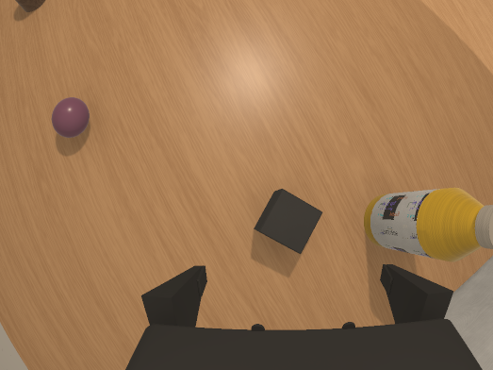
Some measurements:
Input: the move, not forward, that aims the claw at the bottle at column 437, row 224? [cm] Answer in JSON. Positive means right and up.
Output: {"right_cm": 10.6, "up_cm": 1.1}
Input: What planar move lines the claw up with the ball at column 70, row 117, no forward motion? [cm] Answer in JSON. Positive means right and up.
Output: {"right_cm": -19.8, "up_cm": 9.1}
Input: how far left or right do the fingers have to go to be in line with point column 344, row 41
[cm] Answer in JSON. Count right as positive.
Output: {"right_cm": 6.9}
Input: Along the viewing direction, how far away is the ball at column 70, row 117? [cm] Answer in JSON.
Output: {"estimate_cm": 21.7}
